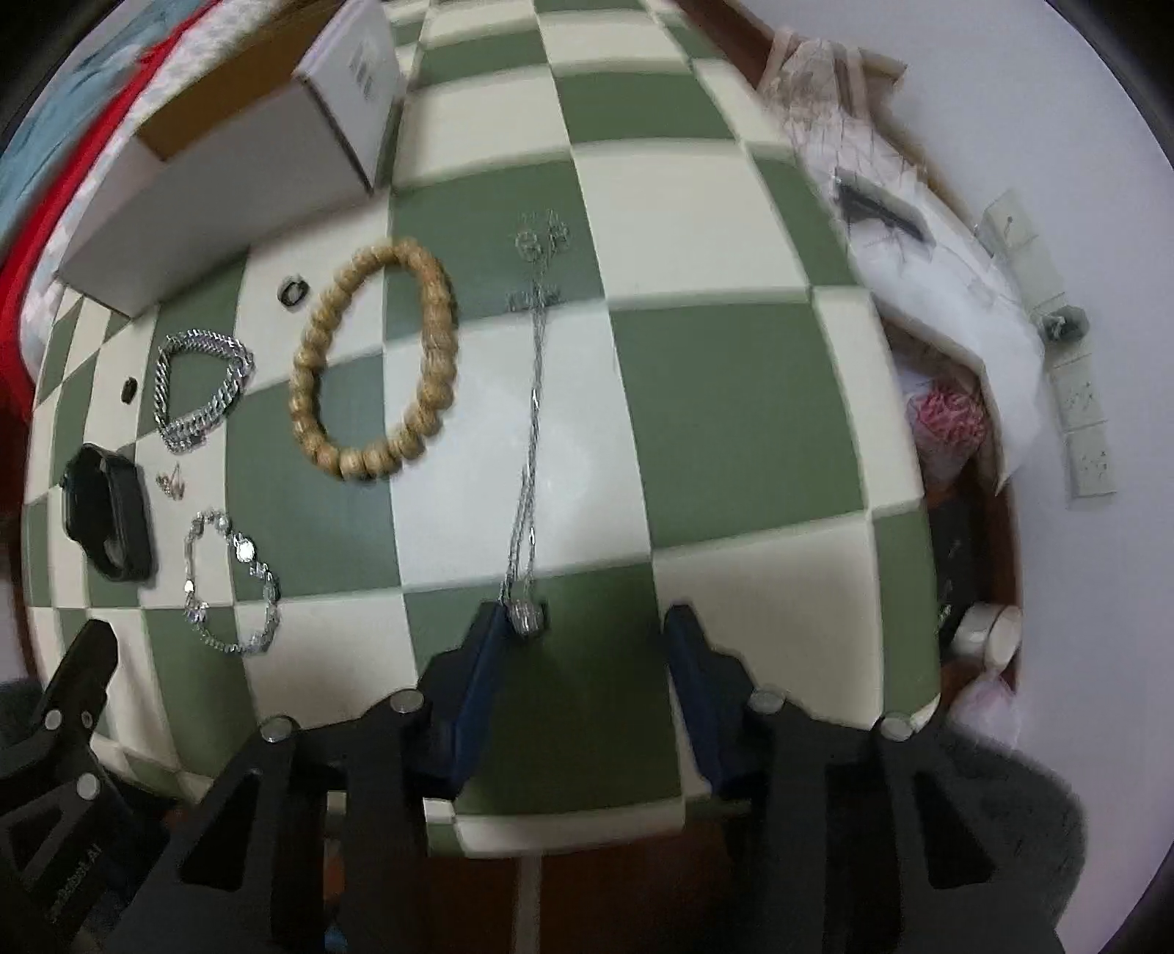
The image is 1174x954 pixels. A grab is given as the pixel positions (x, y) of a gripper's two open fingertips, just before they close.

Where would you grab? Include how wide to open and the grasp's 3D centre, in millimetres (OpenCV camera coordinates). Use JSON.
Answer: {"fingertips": [[274, 420], [482, 289]], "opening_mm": 86, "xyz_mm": [-71, -48, 132]}

